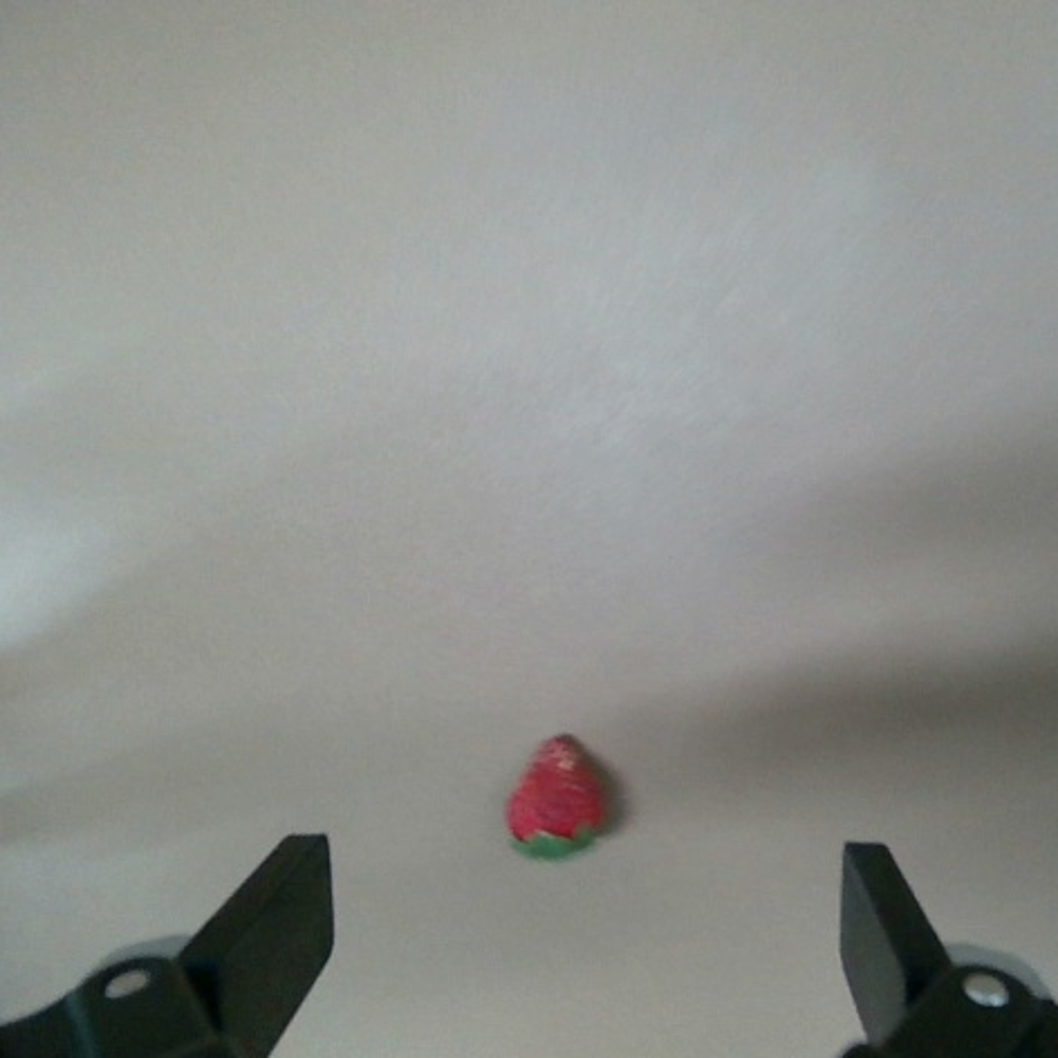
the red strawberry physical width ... 34 millimeters
